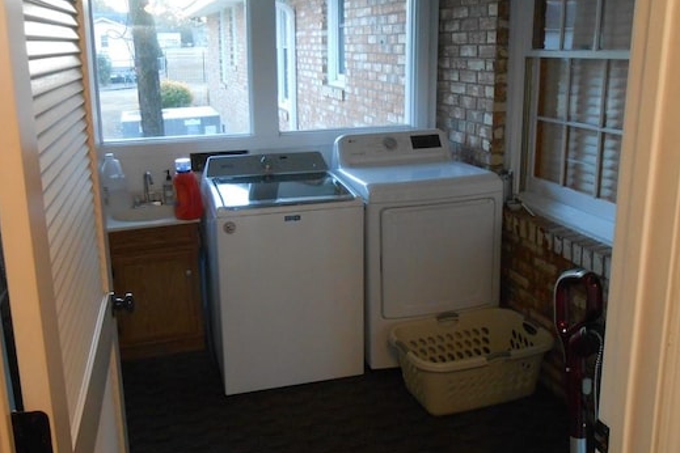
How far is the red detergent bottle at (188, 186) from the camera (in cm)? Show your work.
Opposite edges: (185, 158), (189, 221)
Physical size ≈ 31.7 cm
Apparent size = √((189 − 185)² + (221 − 158)²) = 63 px
Focal length ≈ 650 px
Depth = focal length × physical size / apparent size = 650 × 31.7 / 63 = 327.1 cm
